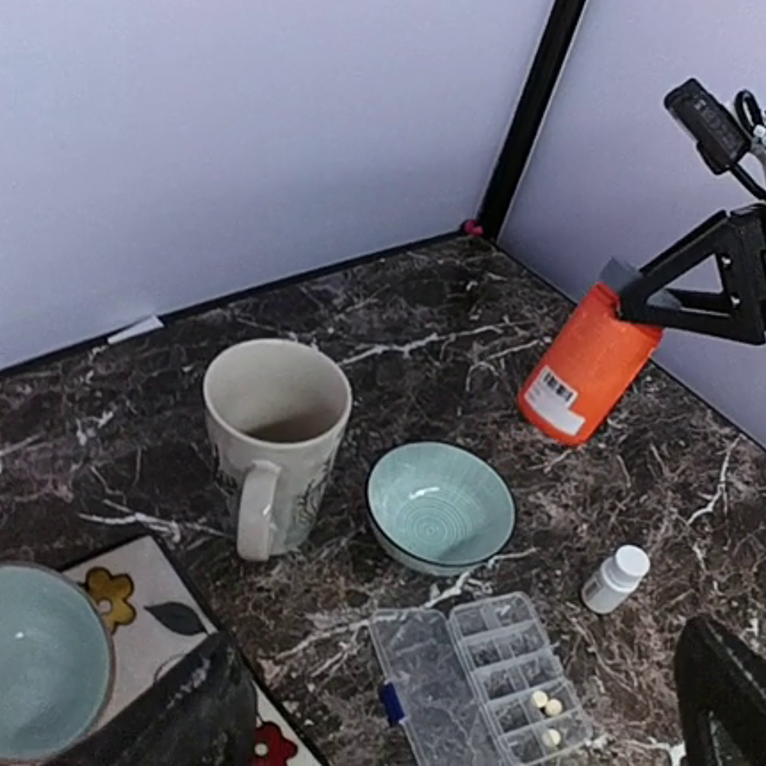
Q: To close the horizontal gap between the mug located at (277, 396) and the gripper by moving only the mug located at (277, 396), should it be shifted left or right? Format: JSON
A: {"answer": "right"}
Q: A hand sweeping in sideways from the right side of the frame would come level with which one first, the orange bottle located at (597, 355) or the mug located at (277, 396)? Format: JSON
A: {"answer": "the orange bottle"}
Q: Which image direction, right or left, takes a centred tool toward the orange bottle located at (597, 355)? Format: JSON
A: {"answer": "right"}
